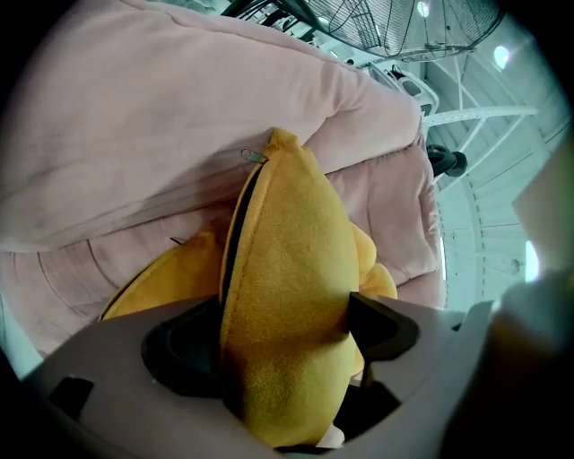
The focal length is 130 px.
farther from camera (the surface at (407, 177) vs the surface at (252, 220)): surface at (407, 177)
camera-to-surface at (241, 157) distance (millimeters): 118
the surface at (296, 274) z-depth (millimeters): 85
measured depth of the surface at (179, 168) (millimeters): 83
